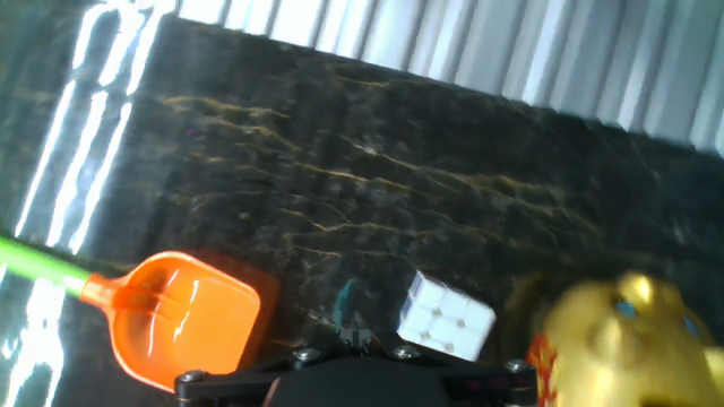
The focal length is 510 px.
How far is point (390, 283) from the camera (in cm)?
42.1
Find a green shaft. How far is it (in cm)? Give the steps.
Pixel: (31, 263)
Edge pixels: (35, 279), (45, 254)
Size in pixels = √((45 − 35)² + (279 − 254)²) = 27 px
True size ≈ 2.1 cm
Distance = focal length × true size ÷ size in pixels = 510 × 2.1 ÷ 27 = 39.7 cm
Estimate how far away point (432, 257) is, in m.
0.420
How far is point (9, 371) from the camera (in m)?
0.429
